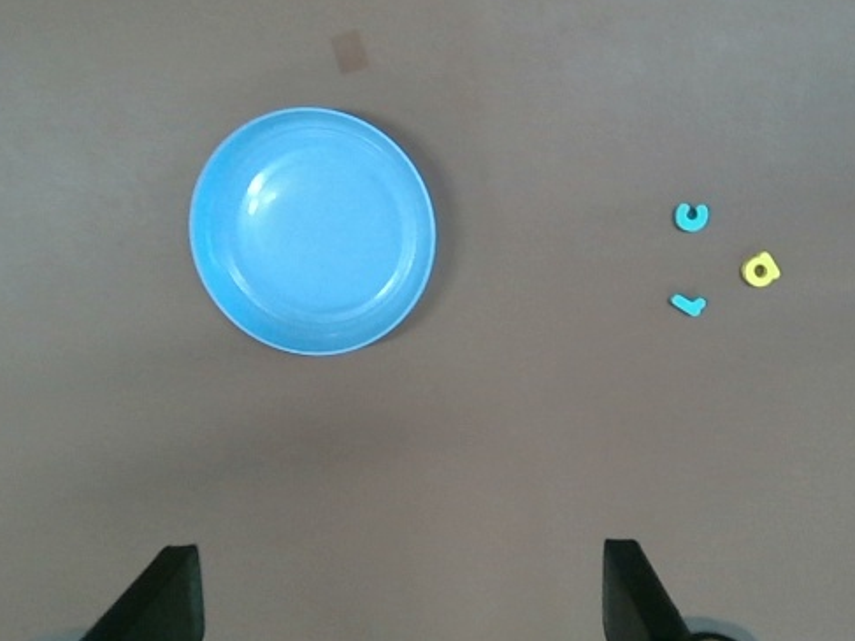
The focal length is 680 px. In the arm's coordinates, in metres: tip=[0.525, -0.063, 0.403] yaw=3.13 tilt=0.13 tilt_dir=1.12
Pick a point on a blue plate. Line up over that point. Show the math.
Blue plate: pixel (313, 230)
Going straight down, the gripper lands at: (464, 274)
Offset right in the image ≈ -0.123 m
Offset up in the image ≈ 0.039 m
Image right, in the arm's axes = (cos(yaw), sin(yaw)) = (cos(3.13), sin(3.13)) = (-1.000, 0.012)
Image up, in the arm's axes = (-sin(yaw), cos(yaw)) = (-0.012, -1.000)
Move = offset right × image right + offset up × image up = -0.123 × (-1.000, 0.012) + 0.039 × (-0.012, -1.000) = (0.123, -0.040) m
Goal = tip + move = (0.525, -0.063) + (0.123, -0.040) = (0.648, -0.103) m
Length of the move = √(0.123² + (-0.040)²) = 0.129 m
Lined up before the move (within 0.02 m)? 0.129 ≥ 0.02, so no
